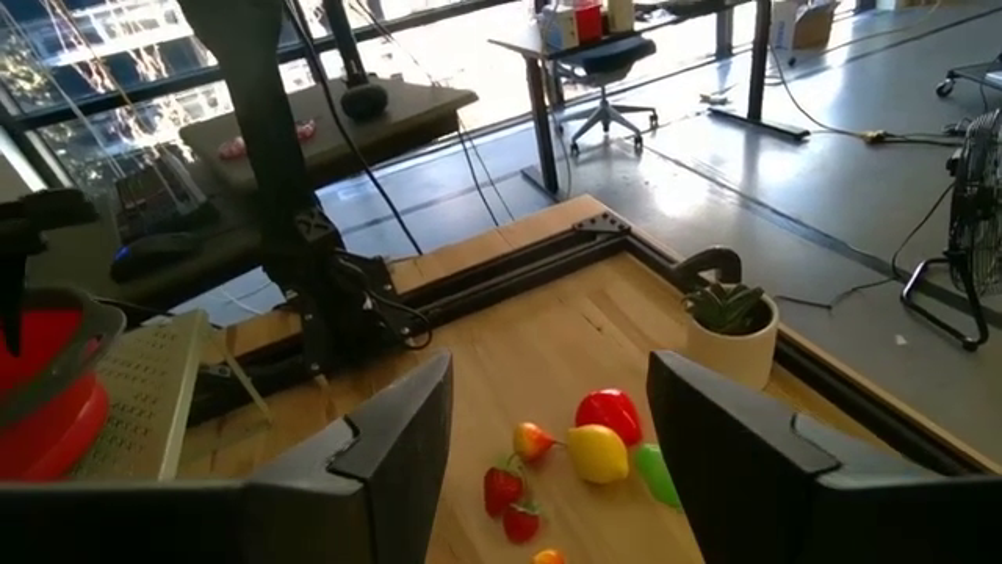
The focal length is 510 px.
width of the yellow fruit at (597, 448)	4.4 centimeters
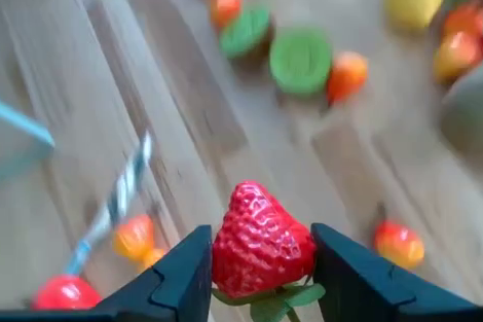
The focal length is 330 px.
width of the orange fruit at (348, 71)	2.7 centimeters
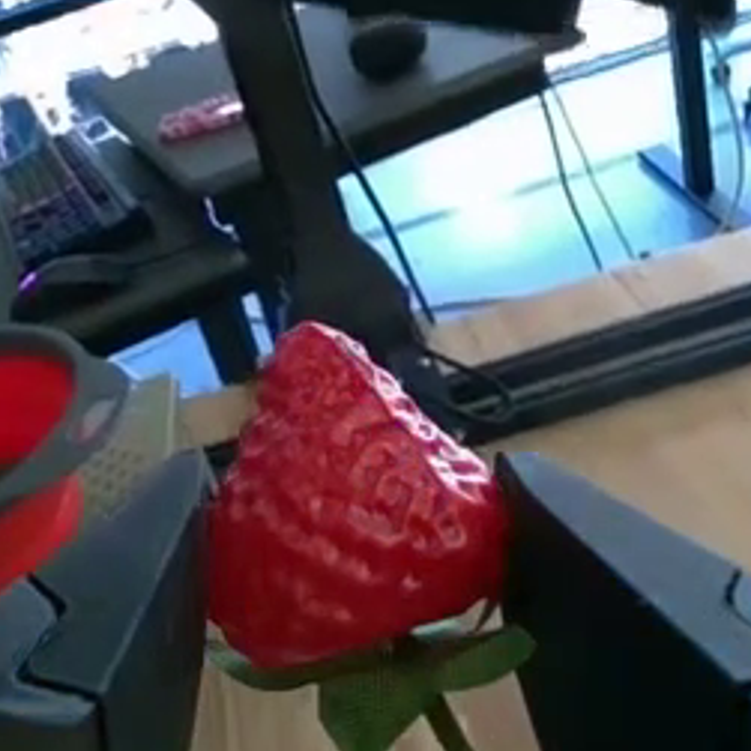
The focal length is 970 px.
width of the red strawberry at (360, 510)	2.7 centimeters
